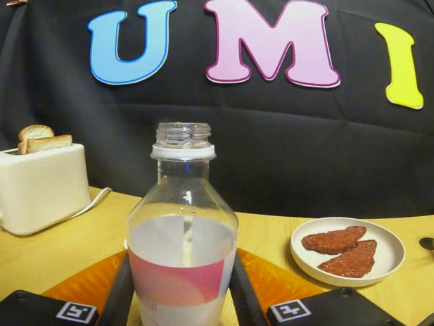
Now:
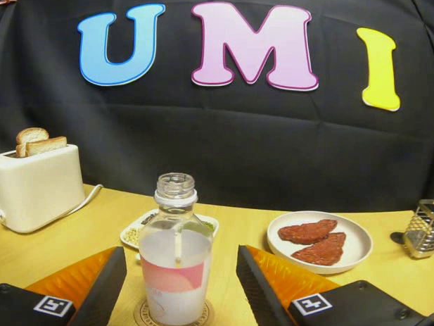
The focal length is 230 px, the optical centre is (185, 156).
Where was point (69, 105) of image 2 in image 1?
[79, 105]
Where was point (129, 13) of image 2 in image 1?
[139, 10]
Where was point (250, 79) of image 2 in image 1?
[268, 76]
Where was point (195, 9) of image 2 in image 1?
[208, 5]
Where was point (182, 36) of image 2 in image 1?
[195, 32]
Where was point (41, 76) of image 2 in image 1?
[51, 76]
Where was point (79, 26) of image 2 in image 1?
[90, 24]
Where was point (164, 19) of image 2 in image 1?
[176, 15]
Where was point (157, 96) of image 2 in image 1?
[170, 94]
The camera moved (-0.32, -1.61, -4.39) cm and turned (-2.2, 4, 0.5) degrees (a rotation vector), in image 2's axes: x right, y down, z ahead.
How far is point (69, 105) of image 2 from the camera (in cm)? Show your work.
Match in image 1: (79, 105)
Lens distortion: too large to triangulate
Estimated depth ≈ 68.5 cm
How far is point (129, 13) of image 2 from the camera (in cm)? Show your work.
Match in image 1: (139, 10)
Lens distortion: too large to triangulate
Estimated depth ≈ 56.8 cm
